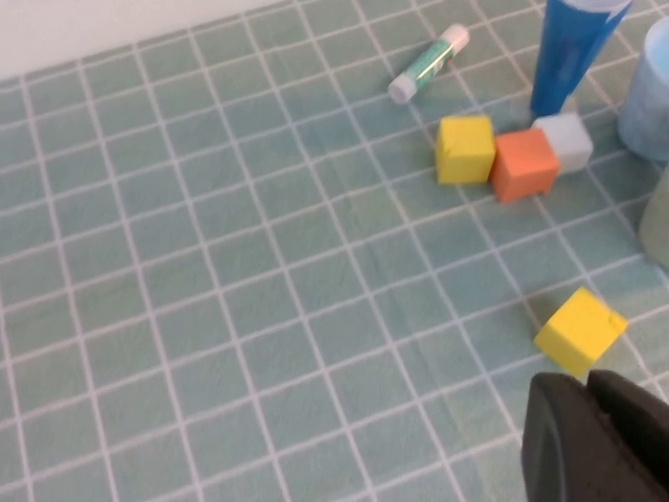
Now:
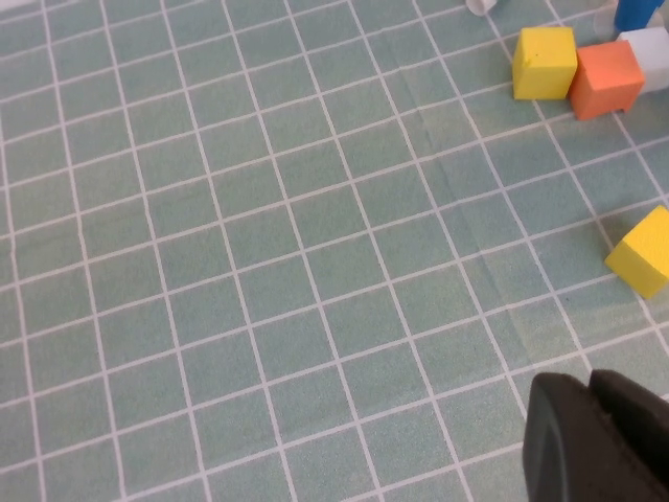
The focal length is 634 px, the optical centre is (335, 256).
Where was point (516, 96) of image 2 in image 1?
[440, 181]
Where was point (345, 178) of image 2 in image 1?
[277, 265]
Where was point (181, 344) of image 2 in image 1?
[109, 446]
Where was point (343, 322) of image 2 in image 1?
[278, 415]
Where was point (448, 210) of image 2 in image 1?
[381, 294]
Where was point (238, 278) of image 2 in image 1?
[170, 372]
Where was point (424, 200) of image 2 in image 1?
[357, 284]
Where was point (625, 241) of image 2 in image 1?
[552, 320]
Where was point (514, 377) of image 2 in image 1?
[451, 464]
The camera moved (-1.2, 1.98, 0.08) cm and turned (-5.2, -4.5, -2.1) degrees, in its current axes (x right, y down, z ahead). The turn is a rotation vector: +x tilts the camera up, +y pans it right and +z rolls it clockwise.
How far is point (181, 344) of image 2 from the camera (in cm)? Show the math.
Same point in image 1: (109, 446)
Lens distortion: small
Corrected for the turn = (109, 446) rotated by (5.2, 4.5, 2.1) degrees = (163, 374)
Disparity in y = 374 − 344 = 30 px
Pixels from centre = 374 − 256 = 118 px
Depth = (focal length × move down − pixels from centre × move ahead) ÷ disparity = (634 × 1.98 − 118 × 0.08) ÷ 30 = (1255.32 − 9.44) ÷ 30 = 1245.88 ÷ 30 = 41.5 cm
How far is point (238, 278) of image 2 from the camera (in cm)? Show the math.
Same point in image 1: (170, 372)
Lens distortion: small
Corrected for the turn = (170, 372) rotated by (5.2, 4.5, 2.1) degrees = (221, 307)
Disparity in y = 307 − 278 = 29 px
Pixels from centre = 307 − 256 = 51 px
Depth = (focal length × move down − pixels from centre × move ahead) ÷ disparity = (634 × 1.98 − 51 × 0.08) ÷ 29 = (1255.32 − 4.08) ÷ 29 = 1251.24 ÷ 29 = 43.1 cm
